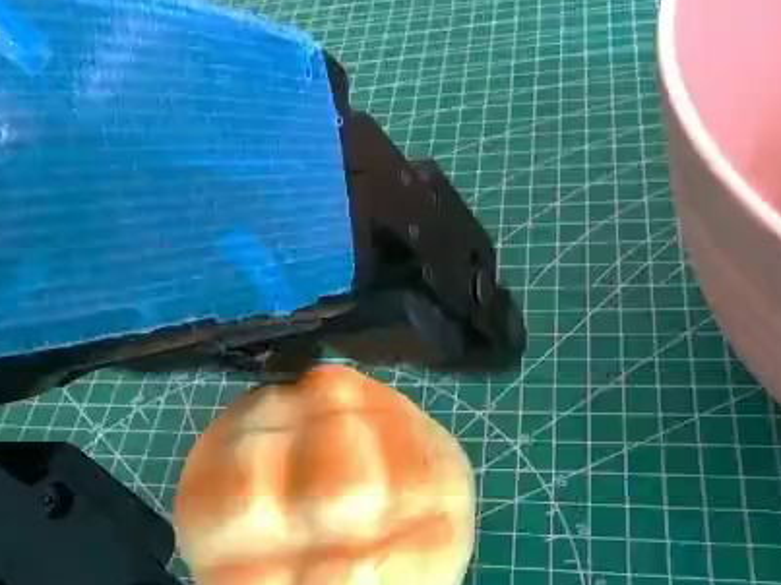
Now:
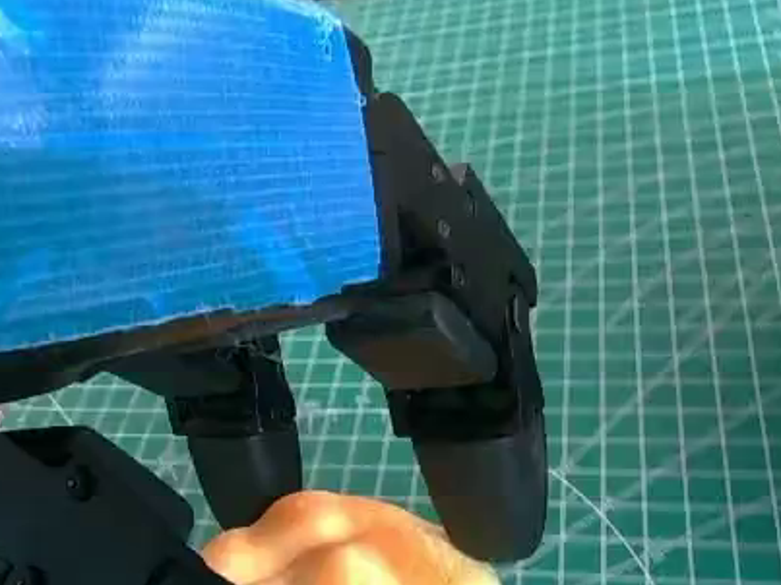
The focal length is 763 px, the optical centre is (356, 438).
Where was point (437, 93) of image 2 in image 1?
[388, 62]
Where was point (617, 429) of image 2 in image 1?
[534, 375]
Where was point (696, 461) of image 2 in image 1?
[599, 404]
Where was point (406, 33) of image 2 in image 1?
[358, 1]
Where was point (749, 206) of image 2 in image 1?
[660, 177]
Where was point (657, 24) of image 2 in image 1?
[593, 0]
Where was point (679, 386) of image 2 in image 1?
[589, 338]
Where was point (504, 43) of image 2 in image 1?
[452, 14]
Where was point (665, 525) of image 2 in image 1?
[570, 459]
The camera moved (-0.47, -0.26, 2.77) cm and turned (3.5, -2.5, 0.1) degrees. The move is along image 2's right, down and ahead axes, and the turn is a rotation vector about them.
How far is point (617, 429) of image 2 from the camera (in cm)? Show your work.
In image 1: (534, 375)
Lens distortion: small
Without the rotation = (534, 375) rotated by (-3.5, 2.5, -0.1) degrees = (569, 421)
Parallax in x = 569 - 617 = -48 px
Pixels from centre = 569 - 356 = 213 px
Depth = (focal length * move right - pixels from centre * move ahead) / parallax = (763 * (-0.47) - 213 * 2.77) / (-48) = (-358.61 - 590.01) / (-48) = -948.62 / (-48) = 19.8 cm
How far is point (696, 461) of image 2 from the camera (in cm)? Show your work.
In image 1: (599, 404)
Lens distortion: small
Without the rotation = (599, 404) rotated by (-3.5, 2.5, -0.1) degrees = (636, 450)
Parallax in x = 636 - 696 = -60 px
Pixels from centre = 636 - 356 = 280 px
Depth = (focal length * move right - pixels from centre * move ahead) / parallax = (763 * (-0.47) - 280 * 2.77) / (-60) = (-358.61 - 775.6) / (-60) = -1134.21 / (-60) = 18.9 cm
